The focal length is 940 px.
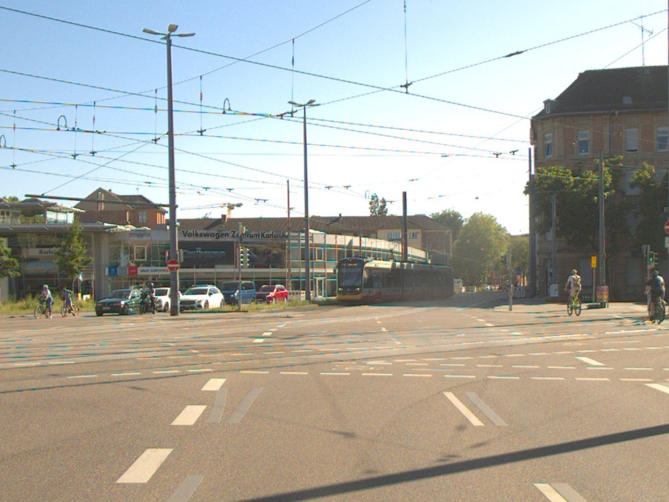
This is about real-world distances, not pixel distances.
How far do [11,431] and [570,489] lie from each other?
5990mm

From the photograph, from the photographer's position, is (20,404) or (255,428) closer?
(255,428)

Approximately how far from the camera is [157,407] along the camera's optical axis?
11859mm

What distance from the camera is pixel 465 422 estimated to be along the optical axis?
35.6ft

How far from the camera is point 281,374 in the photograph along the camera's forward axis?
15.7m

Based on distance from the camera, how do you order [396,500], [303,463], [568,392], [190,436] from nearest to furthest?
[396,500], [303,463], [190,436], [568,392]

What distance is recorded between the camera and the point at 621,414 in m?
11.5

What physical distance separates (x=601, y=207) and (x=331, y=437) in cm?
6568

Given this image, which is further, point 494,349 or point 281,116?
point 281,116

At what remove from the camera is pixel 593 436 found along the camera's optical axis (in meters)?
9.93

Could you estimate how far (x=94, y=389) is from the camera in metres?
13.6

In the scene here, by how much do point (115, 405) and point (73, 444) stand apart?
2663 millimetres

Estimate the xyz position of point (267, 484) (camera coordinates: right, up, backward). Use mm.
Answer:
(-536, -1782, -7440)

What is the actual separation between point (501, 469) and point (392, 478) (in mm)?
1122

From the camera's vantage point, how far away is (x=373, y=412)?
11.6 metres

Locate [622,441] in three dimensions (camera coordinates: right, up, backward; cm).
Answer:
(298, -188, -965)

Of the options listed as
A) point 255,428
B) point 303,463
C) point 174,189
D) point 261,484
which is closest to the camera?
point 261,484

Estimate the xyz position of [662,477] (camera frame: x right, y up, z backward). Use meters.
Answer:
(2.78, -1.83, -7.90)

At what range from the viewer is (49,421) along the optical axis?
10665mm

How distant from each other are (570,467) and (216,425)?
409 cm

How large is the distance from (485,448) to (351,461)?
59.4 inches

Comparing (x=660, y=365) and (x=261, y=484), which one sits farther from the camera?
(x=660, y=365)

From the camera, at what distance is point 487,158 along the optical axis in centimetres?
3105
